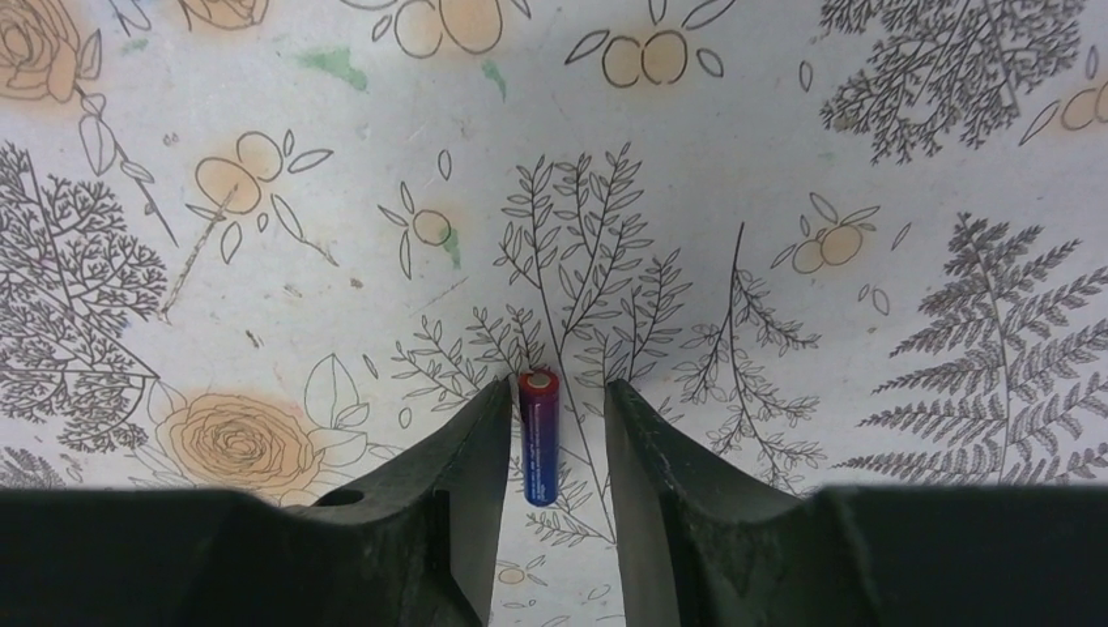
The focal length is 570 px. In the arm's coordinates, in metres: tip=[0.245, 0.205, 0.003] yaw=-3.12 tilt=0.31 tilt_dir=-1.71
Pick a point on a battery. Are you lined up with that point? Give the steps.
Battery: pixel (540, 384)
Going straight down, the gripper lands at: (556, 389)
Error right in the image ≈ -0.004 m
Error up in the image ≈ 0.004 m
Image right, in the arm's axes = (cos(yaw), sin(yaw)) = (cos(-3.12), sin(-3.12)) = (-1.000, -0.022)
Image up, in the arm's axes = (-sin(yaw), cos(yaw)) = (0.022, -1.000)
Move = error right × image right + error up × image up = -0.004 × (-1.000, -0.022) + 0.004 × (0.022, -1.000) = (0.004, -0.004) m
Goal = tip + move = (0.245, 0.205) + (0.004, -0.004) = (0.249, 0.201) m
Length of the move = √(0.004² + (-0.004)²) = 0.006 m
Lined up (within 0.02 m)? 0.006 < 0.02, so yes
